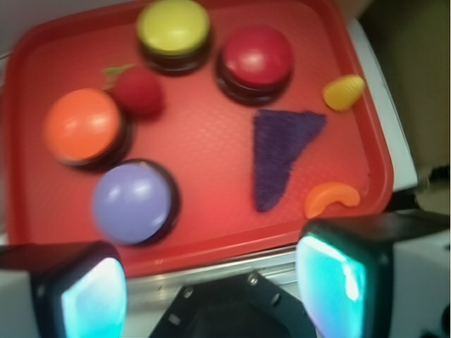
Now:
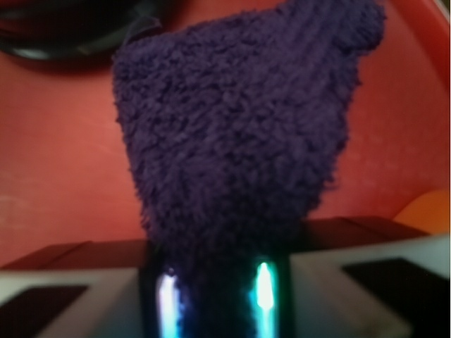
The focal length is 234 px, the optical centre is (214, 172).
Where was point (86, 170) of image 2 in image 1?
[237, 138]
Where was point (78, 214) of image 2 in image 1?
[230, 149]
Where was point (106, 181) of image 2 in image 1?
[241, 143]
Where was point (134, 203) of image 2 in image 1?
[247, 152]
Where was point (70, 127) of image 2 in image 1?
[236, 125]
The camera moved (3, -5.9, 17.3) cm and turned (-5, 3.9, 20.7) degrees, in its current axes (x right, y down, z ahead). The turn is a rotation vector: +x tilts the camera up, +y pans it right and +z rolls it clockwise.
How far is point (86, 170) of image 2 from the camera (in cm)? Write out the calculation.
Match in image 1: (237, 138)
Lens distortion: small
Corrected for the turn = (237, 138) rotated by (5, -3.9, -20.7) degrees = (204, 114)
Disparity in x = 204 - 86 = 118 px
Pixels from centre = 204 - 214 = -10 px
Depth = (focal length × move right - pixels from centre × move ahead) / disparity = (234 × 3 - (-10) × 17.3) / 118 = (702 - (-173)) / 118 = 875 / 118 = 7.4 cm
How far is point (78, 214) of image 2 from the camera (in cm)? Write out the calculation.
Match in image 1: (230, 149)
Lens distortion: small
Corrected for the turn = (230, 149) rotated by (5, -3.9, -20.7) degrees = (202, 127)
Disparity in x = 202 - 78 = 124 px
Pixels from centre = 202 - 214 = -12 px
Depth = (focal length × move right - pixels from centre × move ahead) / disparity = (234 × 3 - (-12) × 17.3) / 124 = (702 - (-207.6)) / 124 = 909.6 / 124 = 7.3 cm
